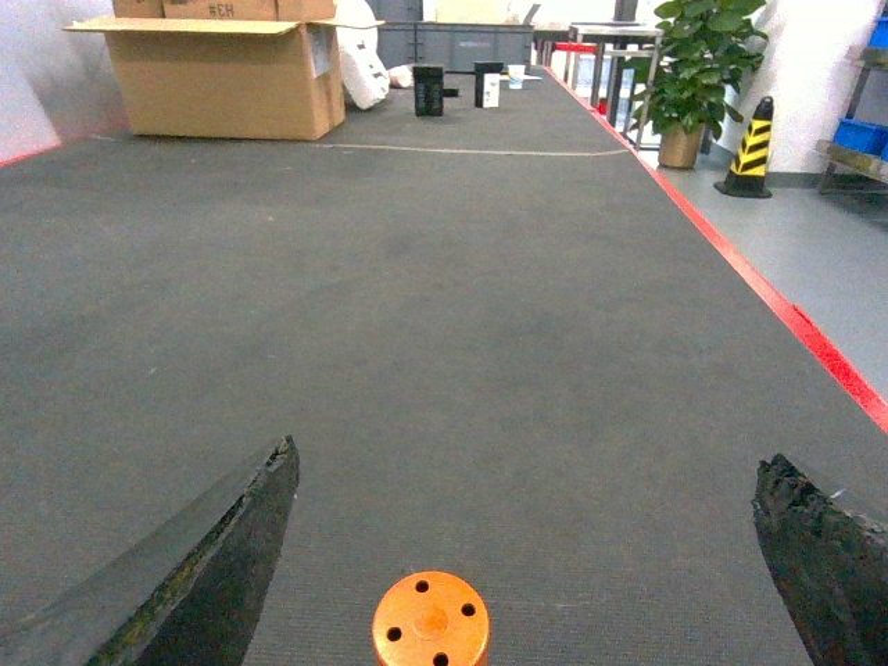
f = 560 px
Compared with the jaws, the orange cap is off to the left.
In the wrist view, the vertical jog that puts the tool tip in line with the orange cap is 13.5 cm down.
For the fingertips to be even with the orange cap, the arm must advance 5.8 cm.
